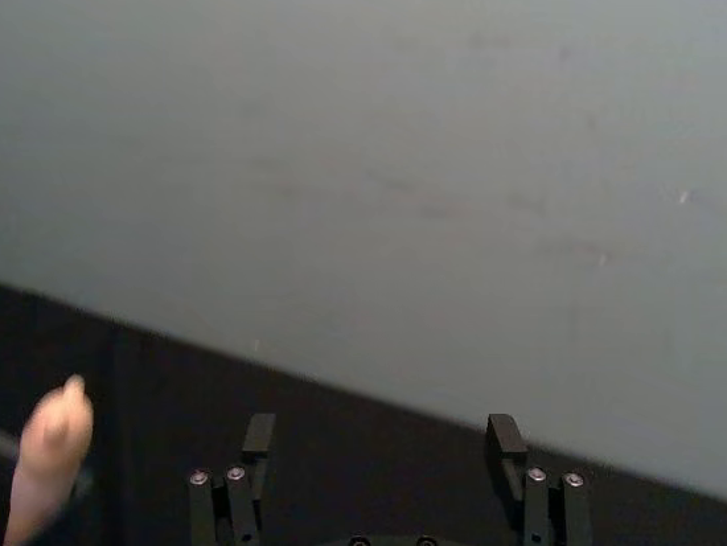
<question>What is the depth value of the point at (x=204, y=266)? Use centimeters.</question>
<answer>46.6 centimeters</answer>
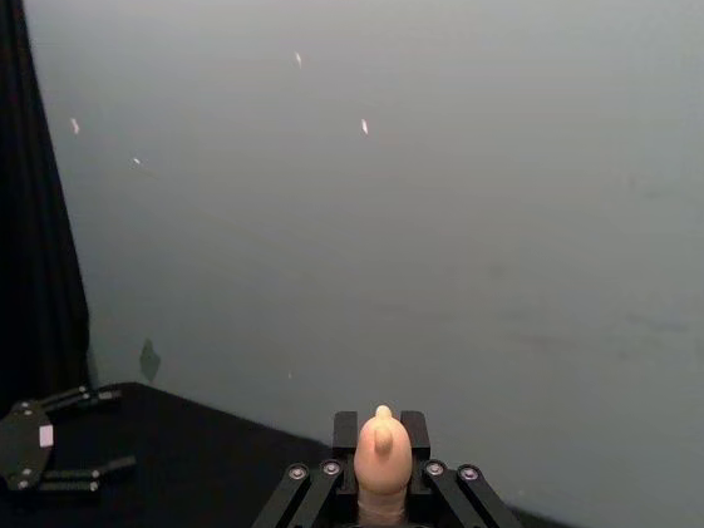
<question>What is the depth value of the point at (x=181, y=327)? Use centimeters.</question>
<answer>74.8 centimeters</answer>
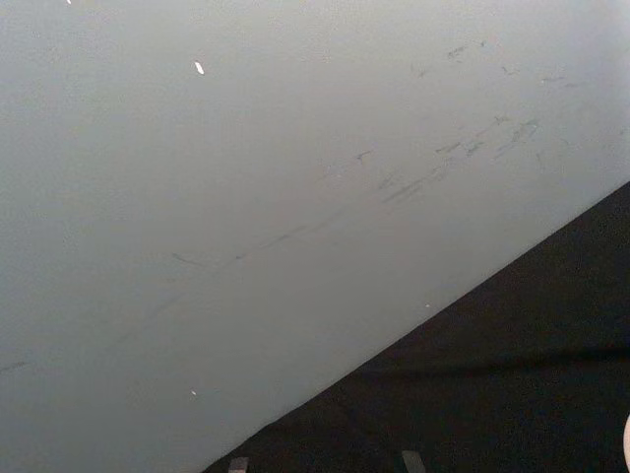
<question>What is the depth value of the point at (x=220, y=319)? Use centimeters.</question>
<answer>39.4 centimeters</answer>
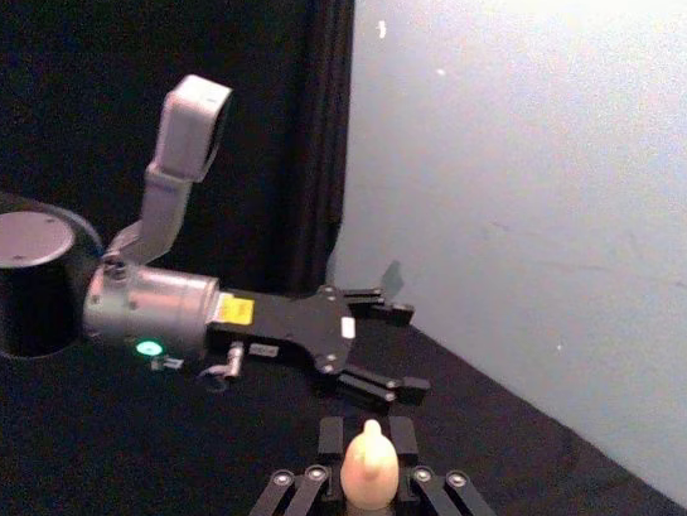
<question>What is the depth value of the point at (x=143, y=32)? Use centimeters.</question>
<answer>82.6 centimeters</answer>
